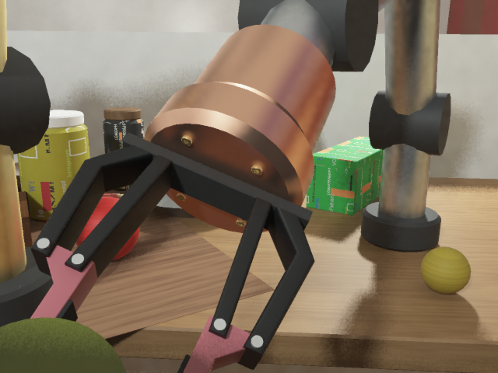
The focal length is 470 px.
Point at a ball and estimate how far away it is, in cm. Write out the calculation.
Position in the image: (445, 270)
Edge pixels: (445, 247), (445, 293)
Span in the image = 293 - 247 = 46 px
True span ≈ 4.1 cm
Distance = focal length · true span / span in the image = 470 · 4.1 / 46 = 41.9 cm
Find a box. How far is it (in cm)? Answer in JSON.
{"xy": [345, 177], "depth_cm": 64.5}
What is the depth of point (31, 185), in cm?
59.5
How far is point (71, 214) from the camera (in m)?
0.194
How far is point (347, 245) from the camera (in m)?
0.547
